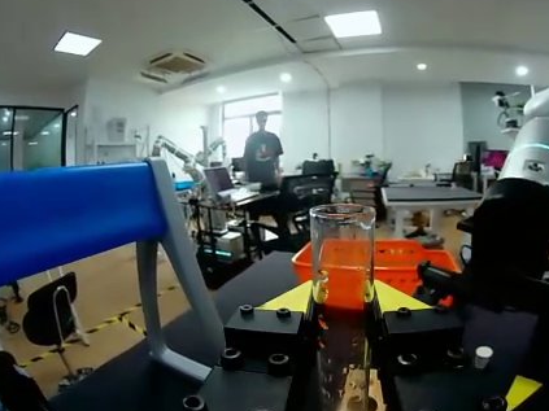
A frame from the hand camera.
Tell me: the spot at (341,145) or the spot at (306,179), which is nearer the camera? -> the spot at (306,179)
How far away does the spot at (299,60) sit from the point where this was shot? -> about 3.65 m
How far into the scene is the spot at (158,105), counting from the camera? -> about 4.79 m
